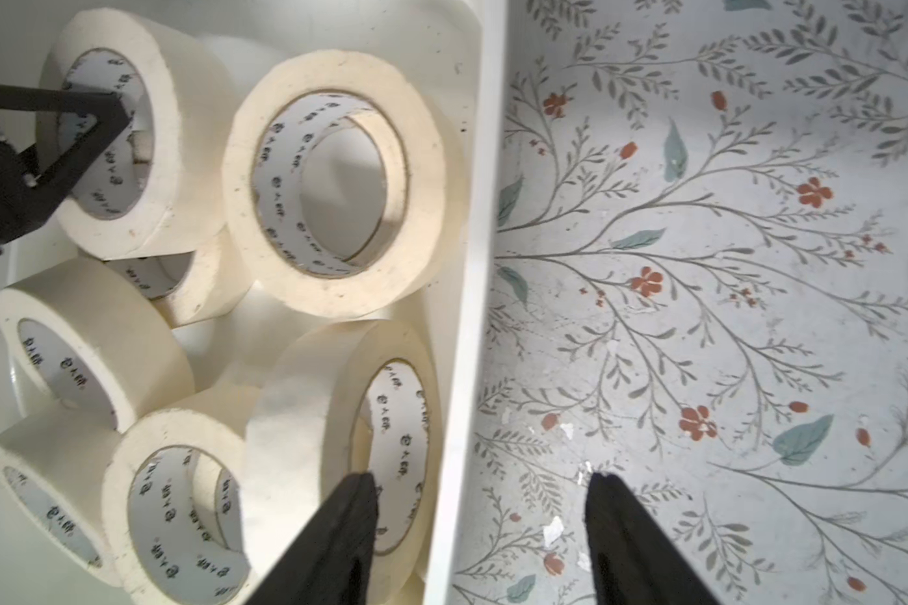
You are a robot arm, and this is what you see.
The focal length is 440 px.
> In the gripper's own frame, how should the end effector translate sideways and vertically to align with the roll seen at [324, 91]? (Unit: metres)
0.076 metres left, 0.058 metres up.
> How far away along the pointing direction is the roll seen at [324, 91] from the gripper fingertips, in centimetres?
14.9 centimetres.
